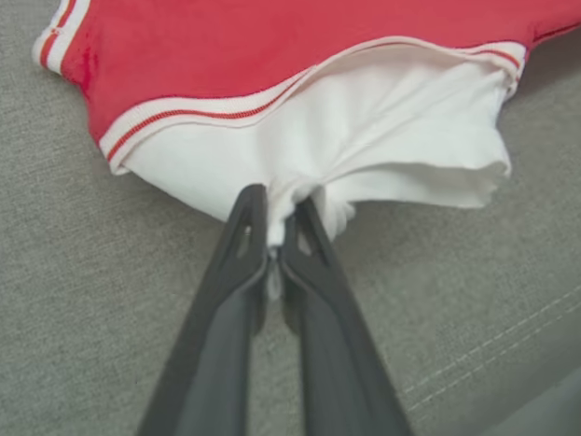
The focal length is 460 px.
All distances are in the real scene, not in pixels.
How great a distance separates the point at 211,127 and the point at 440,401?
13.2 centimetres

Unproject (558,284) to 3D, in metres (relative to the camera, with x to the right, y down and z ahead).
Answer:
(0.114, 0.028, 0.204)

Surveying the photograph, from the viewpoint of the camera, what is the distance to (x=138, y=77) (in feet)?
0.624

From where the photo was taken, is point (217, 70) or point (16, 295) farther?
point (217, 70)

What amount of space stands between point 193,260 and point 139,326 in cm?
3.0

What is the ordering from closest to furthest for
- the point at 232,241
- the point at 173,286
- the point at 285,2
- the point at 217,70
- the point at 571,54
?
the point at 232,241
the point at 173,286
the point at 217,70
the point at 285,2
the point at 571,54

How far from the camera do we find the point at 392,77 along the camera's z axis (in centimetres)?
15.7

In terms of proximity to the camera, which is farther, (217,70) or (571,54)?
(571,54)

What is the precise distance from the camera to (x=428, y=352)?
0.602 ft

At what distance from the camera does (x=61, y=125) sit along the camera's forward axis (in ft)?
0.602

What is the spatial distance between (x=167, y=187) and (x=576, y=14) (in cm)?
23.3

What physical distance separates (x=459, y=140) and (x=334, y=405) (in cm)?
9.3

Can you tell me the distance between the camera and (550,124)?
0.228m

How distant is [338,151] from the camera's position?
0.136 meters

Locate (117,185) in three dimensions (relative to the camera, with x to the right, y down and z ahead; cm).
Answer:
(-7.0, -1.3, 17.8)

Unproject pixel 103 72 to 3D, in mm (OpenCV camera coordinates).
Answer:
(-83, -65, 190)

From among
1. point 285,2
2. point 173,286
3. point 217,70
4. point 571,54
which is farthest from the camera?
point 571,54

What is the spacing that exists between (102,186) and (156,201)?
0.023m

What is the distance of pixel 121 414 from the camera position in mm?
153

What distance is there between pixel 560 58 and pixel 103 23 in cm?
24.2

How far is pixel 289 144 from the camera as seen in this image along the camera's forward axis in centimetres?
14.4

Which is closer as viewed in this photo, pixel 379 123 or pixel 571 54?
pixel 379 123

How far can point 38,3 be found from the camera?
209 millimetres
